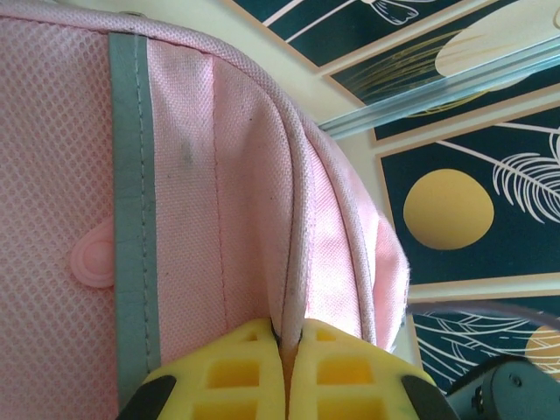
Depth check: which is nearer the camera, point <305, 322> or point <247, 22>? point <305, 322>
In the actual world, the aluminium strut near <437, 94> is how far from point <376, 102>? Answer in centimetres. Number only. 13.0
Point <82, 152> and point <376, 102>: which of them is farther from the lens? point <376, 102>
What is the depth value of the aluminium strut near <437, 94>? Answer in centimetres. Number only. 74.9
